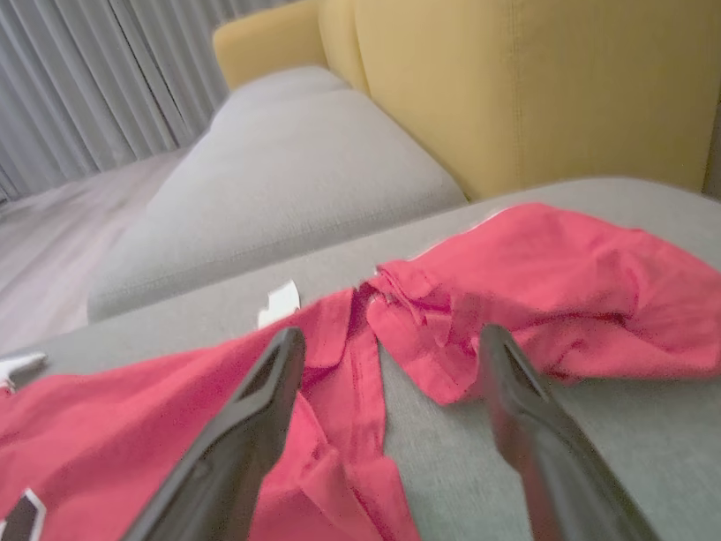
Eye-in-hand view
1. The spot at pixel x=476, y=113 is less than 150 centimeters from camera, true?
1. Yes
2. No
1
2. Please report the distance between the lens and the spot at pixel x=634, y=337.
1. 18.6 centimeters
2. 9.7 centimeters
1
3. Tell me by how much the spot at pixel x=401, y=47 is farther from the camera than the spot at pixel x=610, y=309.
1. 154.6 centimeters
2. 71.5 centimeters
3. 33.1 centimeters
2
4. Could you work out the distance between the spot at pixel x=610, y=309 and the spot at pixel x=634, y=337?
1.6 centimeters
5. The spot at pixel x=85, y=379 vs the spot at pixel x=700, y=311: is the first one farther from the camera?
1. No
2. Yes
2
6. Work out how far the spot at pixel x=661, y=419 is from the camera's viewpoint.
1. 36.3 centimeters
2. 17.9 centimeters
3. 25.5 centimeters
2
7. Estimate the distance that separates the spot at pixel x=476, y=113 and the spot at pixel x=700, y=311.
1. 96.3 centimeters
2. 23.0 centimeters
3. 197.1 centimeters
4. 47.1 centimeters
4
